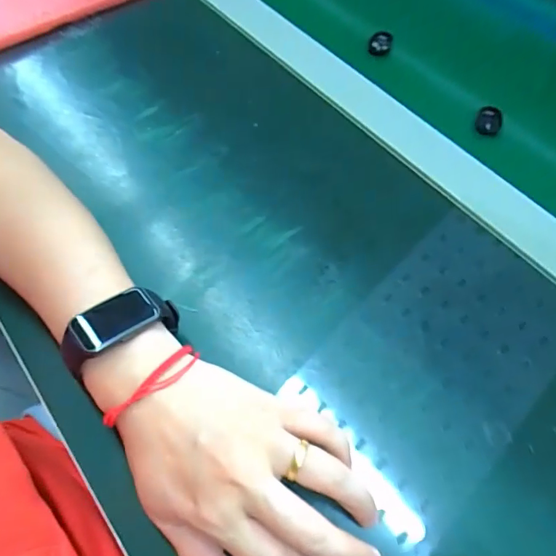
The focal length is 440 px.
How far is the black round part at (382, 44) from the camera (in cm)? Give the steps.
Endpoints: (380, 31), (380, 57)
Real size ~ 2.4 cm
Size in the image = 57 - 31 = 26 px
Depth = focal length * real size / size in the image = 440 * 2.4 / 26 = 40.6 cm
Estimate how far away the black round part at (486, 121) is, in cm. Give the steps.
Endpoints: (489, 105), (489, 136)
Real size ~ 2.6 cm
Size in the image = 136 - 105 = 31 px
Depth = focal length * real size / size in the image = 440 * 2.6 / 31 = 36.9 cm
